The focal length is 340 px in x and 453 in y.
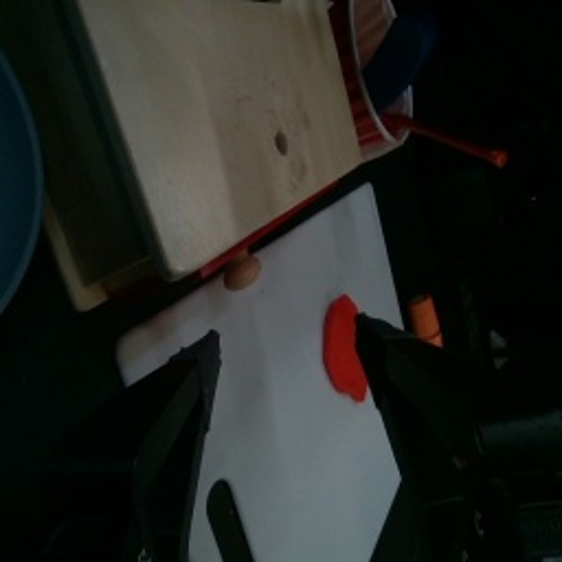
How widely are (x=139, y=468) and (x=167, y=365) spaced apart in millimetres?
40

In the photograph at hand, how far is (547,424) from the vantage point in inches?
2.88

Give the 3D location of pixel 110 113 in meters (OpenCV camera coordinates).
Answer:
(-0.053, -0.039, 0.106)

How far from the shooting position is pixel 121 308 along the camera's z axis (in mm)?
201

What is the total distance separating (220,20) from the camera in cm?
13.9

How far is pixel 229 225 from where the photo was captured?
5.20 inches

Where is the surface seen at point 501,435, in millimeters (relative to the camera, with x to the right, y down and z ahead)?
(47, 25, 72)

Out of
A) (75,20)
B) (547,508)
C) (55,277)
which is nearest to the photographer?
(547,508)

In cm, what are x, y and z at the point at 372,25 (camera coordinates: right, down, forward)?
(6.6, -13.9, 24.6)

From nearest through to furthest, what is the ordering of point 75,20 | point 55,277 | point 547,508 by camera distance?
1. point 547,508
2. point 75,20
3. point 55,277

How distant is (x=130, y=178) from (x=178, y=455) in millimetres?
69

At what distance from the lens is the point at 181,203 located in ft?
0.388

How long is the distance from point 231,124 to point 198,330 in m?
0.117

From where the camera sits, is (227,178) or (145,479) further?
(227,178)

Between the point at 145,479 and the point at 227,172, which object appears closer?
the point at 145,479

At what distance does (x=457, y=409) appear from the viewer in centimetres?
7.9

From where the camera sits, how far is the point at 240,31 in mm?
146

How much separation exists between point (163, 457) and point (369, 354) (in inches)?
3.14

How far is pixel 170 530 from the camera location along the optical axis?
0.324 ft

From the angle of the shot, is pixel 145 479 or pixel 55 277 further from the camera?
pixel 55 277

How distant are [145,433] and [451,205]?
0.526 m

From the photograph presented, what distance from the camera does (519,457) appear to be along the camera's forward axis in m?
0.072

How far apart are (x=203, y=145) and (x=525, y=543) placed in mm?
123
